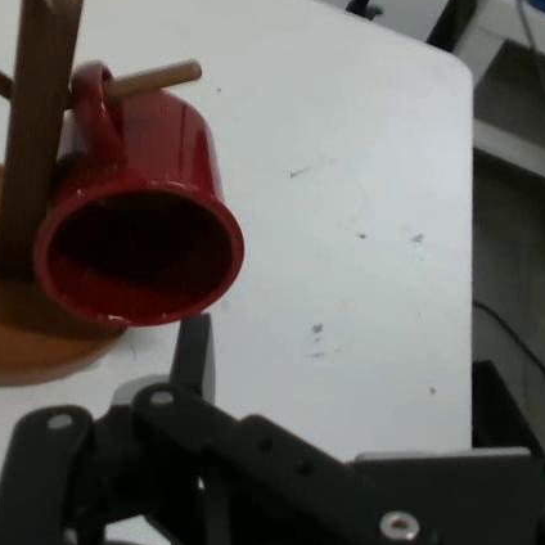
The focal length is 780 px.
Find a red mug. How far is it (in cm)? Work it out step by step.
Position in the image: (139, 243)
Edge pixels: (122, 325), (173, 97)
Apparent size = √((173 − 122)² + (325 − 97)²) = 234 px
Real size ≈ 12.2 cm
Depth = focal length × real size / apparent size = 780 × 12.2 / 234 = 40.7 cm
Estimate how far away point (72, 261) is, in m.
0.400
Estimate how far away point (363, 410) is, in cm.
46.7
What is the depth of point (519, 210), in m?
1.619
